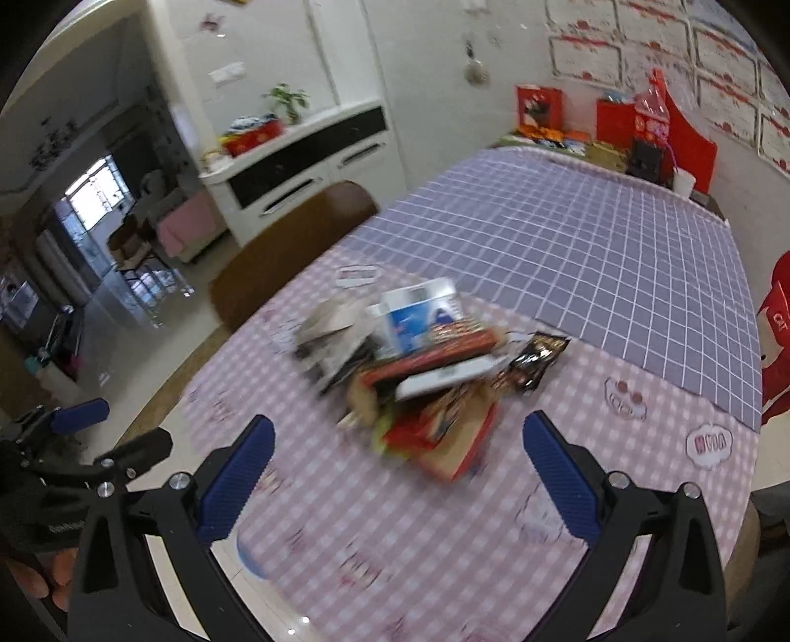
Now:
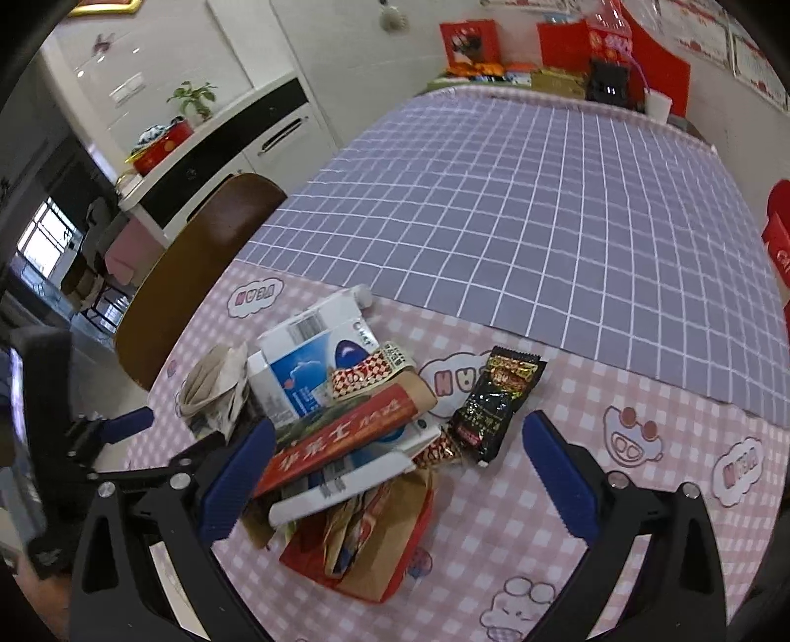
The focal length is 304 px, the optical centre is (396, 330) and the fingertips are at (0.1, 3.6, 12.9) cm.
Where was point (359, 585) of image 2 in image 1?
[441, 462]
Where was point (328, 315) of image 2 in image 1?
[434, 289]
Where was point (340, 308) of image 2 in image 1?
[442, 287]
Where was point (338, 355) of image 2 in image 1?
[435, 317]
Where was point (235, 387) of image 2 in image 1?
[350, 327]
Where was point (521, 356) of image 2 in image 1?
[554, 337]
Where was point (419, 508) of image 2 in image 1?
[485, 416]
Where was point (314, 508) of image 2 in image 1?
[433, 384]
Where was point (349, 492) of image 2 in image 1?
[458, 377]
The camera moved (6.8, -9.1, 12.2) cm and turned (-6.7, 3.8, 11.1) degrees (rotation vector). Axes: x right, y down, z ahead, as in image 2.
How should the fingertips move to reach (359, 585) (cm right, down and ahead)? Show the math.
Match in image 1: (441, 462)
Lens distortion: too large to triangulate
Depth ≈ 14.6 cm
Right of the camera ≈ -2.4 cm
Down from the camera ≈ 16.8 cm
Offset = (right, down, depth) - fingertips = (-2.4, 16.8, 14.6) - (0.1, 3.6, 12.9) = (-2.5, 13.2, 1.7) cm
Between the fingers? no
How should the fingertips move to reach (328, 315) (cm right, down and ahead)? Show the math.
Match in image 1: (434, 289)
Lens distortion: small
Without the rotation = (434, 289) rotated by (6.7, -3.8, -11.1) degrees = (402, 248)
Parallax in x = 402 - 328 = 74 px
Pixels from centre = 402 - 396 = 6 px
Depth = (focal length × move right - pixels from centre × move ahead) / parallax = (304 × 6.8 - 6 × 12.2) / 74 = (2067.2 - 73.2) / 74 = 1994 / 74 = 26.9 cm
Right of the camera ≈ -6.2 cm
Down from the camera ≈ -1.4 cm
Offset = (right, down, depth) - fingertips = (-6.2, -1.4, 26.9) - (0.1, 3.6, 12.9) = (-6.3, -5.0, 14.0) cm
Between the fingers? no
